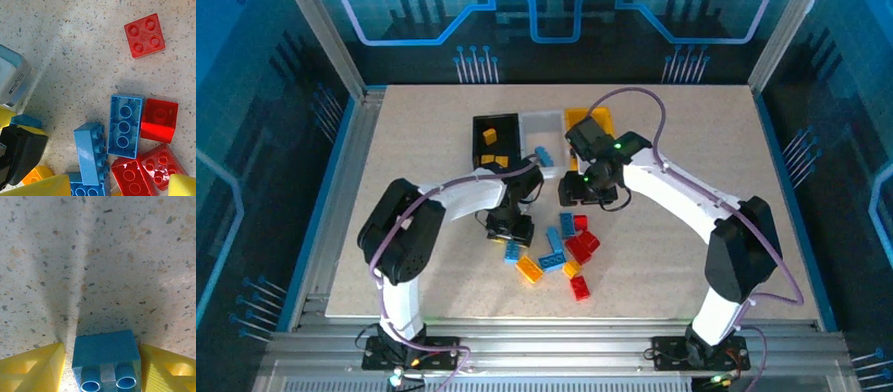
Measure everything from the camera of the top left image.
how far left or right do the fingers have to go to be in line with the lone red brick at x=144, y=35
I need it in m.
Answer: right by 0.025
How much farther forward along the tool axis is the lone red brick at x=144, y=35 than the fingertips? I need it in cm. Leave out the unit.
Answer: 12.1
